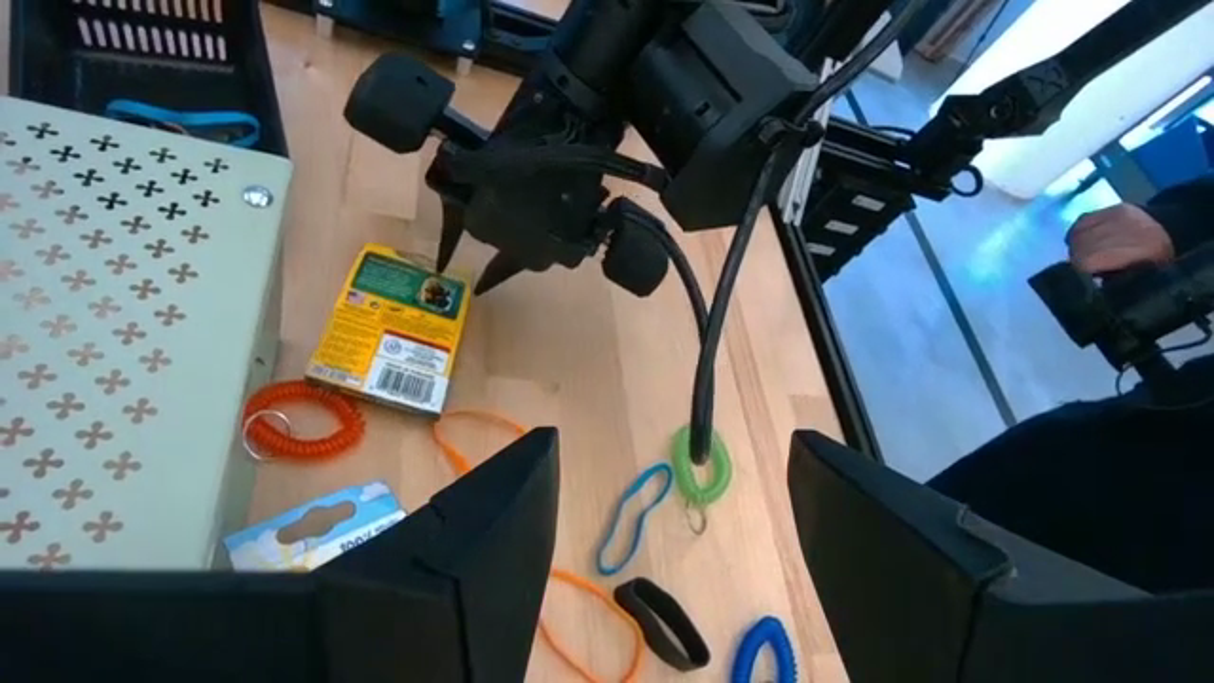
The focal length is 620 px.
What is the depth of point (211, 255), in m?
0.199
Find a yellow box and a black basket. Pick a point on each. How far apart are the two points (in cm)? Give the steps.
Yellow box: at (393, 331), depth: about 34.3 cm
Black basket: at (165, 54), depth: about 38.8 cm
Offset across the image: about 24.2 cm
Depth offset = 38.8 - 34.3 = 4.5 cm
Distance = sqrt(offset across the image^2 + depth offset^2) = sqrt(24.2^2 + 4.5^2) = 24.6 cm
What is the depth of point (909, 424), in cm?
173.1
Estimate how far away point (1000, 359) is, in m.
2.104
